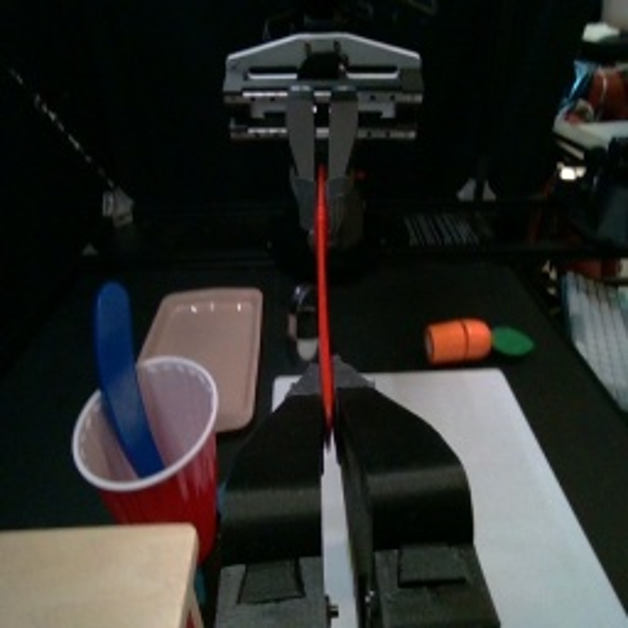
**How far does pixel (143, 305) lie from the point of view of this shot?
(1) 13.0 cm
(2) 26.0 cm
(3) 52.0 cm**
(3) 52.0 cm

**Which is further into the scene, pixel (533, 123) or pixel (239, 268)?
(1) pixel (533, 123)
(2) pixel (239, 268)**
(1) pixel (533, 123)

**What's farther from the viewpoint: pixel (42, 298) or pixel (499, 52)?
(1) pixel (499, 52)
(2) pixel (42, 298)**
(1) pixel (499, 52)

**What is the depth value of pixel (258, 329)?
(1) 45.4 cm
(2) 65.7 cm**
(1) 45.4 cm

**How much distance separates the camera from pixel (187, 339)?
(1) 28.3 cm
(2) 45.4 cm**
(2) 45.4 cm

